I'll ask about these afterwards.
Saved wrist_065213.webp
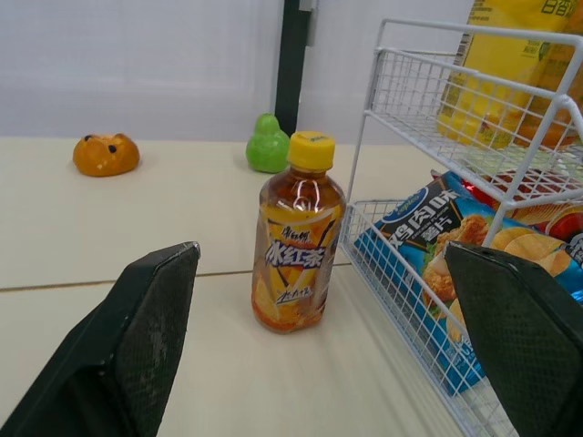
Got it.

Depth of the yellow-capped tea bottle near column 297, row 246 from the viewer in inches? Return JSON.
{"answer_in": 9.7}
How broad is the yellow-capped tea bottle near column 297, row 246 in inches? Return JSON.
{"answer_in": 2.3}
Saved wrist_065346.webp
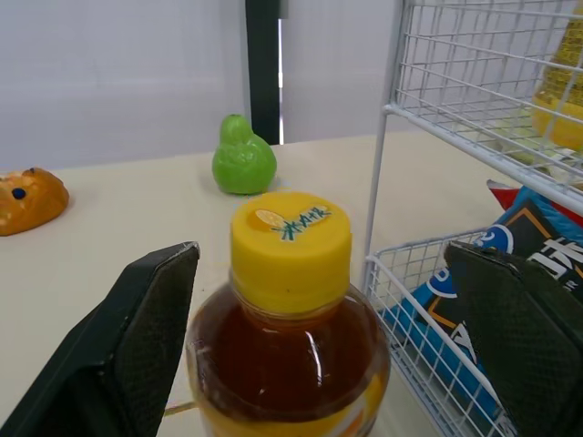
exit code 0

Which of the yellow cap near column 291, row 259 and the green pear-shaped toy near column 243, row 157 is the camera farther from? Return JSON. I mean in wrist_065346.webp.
{"answer": "green pear-shaped toy"}
